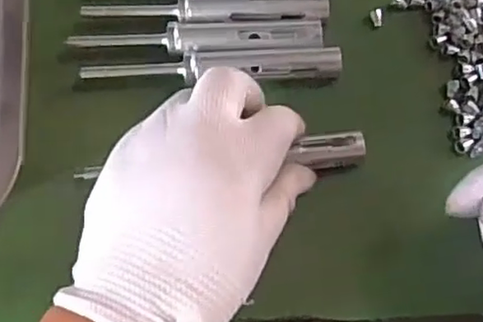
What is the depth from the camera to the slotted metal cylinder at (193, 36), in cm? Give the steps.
Edges: (65, 41), (323, 35)
Real span across the line of sight ≈ 14.8 cm
Apparent span = √((323 - 65)² + (41 - 35)²) = 258 px
Focal length ≈ 610 px
Depth = focal length × real span / apparent span = 610 × 14.8 / 258 = 35.0 cm
